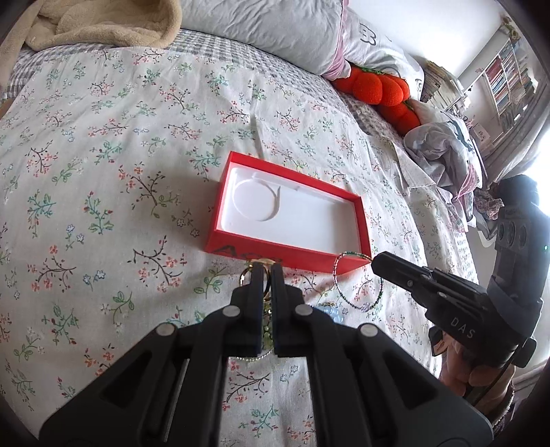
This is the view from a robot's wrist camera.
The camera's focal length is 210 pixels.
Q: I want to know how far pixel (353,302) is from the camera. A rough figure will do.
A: Somewhere near 10 inches.
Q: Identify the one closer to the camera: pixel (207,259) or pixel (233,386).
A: I'd say pixel (233,386).
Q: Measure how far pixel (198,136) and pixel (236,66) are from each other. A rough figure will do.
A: ~8 inches
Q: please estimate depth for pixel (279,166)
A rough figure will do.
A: It's roughly 9 inches from the lens.
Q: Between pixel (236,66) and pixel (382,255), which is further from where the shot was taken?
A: It's pixel (236,66).
